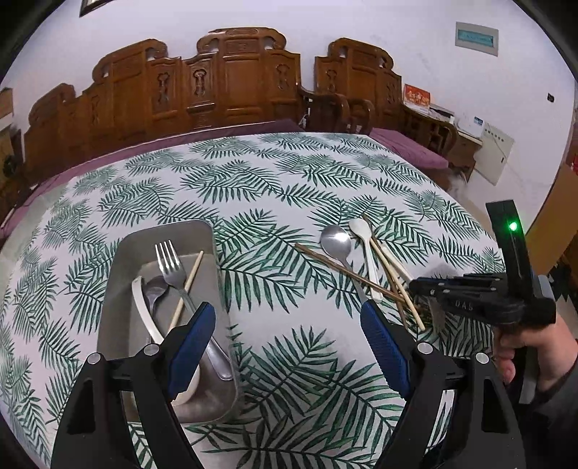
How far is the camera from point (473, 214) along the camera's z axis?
4.457ft

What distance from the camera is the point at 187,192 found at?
0.382 metres

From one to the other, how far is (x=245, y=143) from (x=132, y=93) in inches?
39.99

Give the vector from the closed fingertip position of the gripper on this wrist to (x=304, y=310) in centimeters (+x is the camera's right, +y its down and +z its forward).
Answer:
(1.7, 3.4, 9.9)

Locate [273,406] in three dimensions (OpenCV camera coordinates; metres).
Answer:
(-0.013, 0.140, 0.156)

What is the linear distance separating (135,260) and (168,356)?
222mm

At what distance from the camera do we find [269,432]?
0.450 feet

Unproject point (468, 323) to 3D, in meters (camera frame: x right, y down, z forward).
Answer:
(0.242, 0.105, 0.212)

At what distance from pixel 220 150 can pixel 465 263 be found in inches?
24.15

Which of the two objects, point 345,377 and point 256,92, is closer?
point 345,377

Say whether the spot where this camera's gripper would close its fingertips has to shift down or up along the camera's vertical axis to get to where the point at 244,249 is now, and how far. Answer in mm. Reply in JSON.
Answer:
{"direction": "up", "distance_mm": 29}

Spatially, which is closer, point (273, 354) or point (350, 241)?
point (273, 354)

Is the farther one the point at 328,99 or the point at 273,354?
the point at 328,99

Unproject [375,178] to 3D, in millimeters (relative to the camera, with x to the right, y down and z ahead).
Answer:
(199, -155, 466)

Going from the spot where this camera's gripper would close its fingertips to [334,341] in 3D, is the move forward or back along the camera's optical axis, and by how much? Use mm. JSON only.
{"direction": "forward", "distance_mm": 74}

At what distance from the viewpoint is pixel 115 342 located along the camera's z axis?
0.148m

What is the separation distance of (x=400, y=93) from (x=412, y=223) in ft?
5.031

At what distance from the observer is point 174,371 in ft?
0.213

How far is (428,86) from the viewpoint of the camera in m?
1.211

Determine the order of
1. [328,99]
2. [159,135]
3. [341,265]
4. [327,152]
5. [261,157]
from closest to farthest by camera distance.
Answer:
[341,265]
[261,157]
[327,152]
[328,99]
[159,135]

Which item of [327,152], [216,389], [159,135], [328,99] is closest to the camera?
[216,389]

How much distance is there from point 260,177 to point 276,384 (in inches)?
14.54

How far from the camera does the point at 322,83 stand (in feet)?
3.688

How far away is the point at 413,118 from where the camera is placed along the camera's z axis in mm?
1204

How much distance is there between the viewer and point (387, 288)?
25.4cm

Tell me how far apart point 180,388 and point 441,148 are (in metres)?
1.561

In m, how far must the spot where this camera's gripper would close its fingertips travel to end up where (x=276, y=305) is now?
0.105
